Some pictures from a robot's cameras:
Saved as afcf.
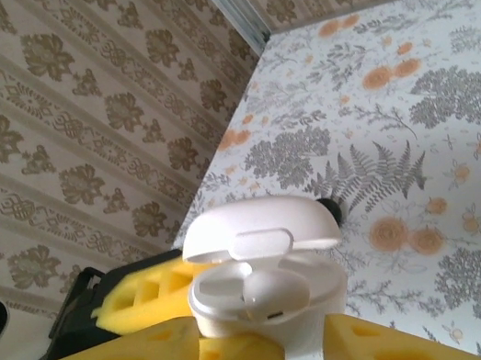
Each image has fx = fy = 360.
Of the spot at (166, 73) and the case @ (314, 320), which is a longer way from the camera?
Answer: The spot at (166, 73)
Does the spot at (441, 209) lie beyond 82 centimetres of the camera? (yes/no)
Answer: No
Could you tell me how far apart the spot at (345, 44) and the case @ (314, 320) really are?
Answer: 57.5 centimetres
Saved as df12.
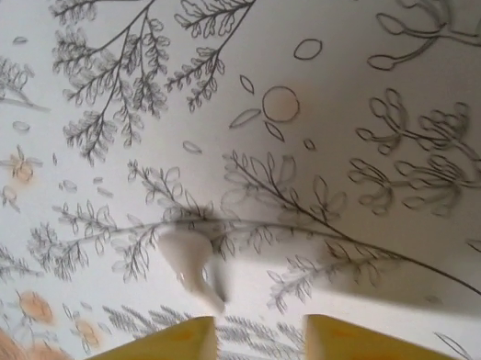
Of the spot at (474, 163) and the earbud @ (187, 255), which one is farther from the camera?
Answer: The earbud @ (187, 255)
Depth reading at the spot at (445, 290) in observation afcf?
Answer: 31.8 centimetres
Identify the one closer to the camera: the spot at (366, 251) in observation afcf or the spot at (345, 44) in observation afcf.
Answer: The spot at (366, 251) in observation afcf
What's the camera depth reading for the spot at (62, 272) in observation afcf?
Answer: 57.1 centimetres
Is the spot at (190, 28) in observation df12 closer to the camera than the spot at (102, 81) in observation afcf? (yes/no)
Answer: Yes
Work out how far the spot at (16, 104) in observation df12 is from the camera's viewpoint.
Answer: 11.6 centimetres
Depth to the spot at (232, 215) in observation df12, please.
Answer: 10.3 centimetres
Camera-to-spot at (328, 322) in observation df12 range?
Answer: 8.5 centimetres
